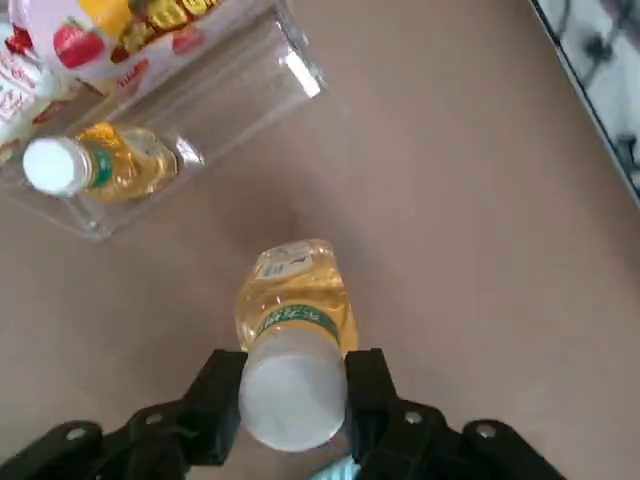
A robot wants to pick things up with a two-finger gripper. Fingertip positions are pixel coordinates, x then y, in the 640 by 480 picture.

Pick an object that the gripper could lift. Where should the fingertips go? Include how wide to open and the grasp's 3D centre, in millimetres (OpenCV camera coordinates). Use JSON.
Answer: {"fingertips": [[75, 123], [85, 205]], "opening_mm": 64, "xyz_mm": [-194, -63, 307]}

